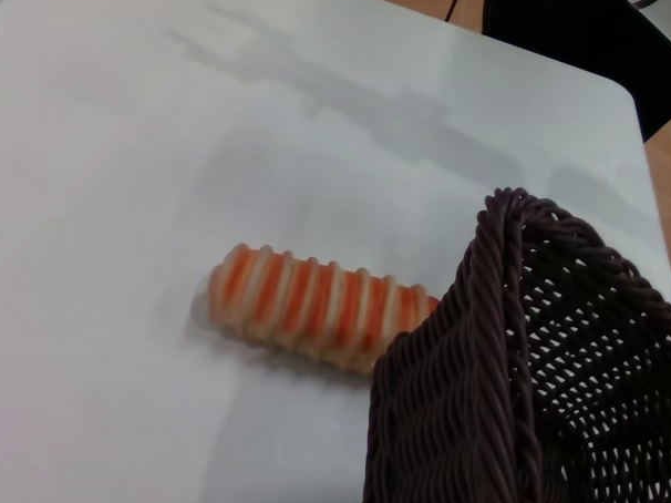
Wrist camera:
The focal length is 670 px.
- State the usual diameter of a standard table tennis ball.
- About 40 millimetres
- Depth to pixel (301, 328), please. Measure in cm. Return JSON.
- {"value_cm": 35.3}
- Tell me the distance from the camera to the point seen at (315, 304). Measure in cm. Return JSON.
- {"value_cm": 35.6}
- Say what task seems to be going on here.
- Probably putting the striped object in the basket
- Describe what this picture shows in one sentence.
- A dark brown woven basket sits in front of a ridged orange-and-cream striped object on a white tabletop, with shadows falling across the surface.
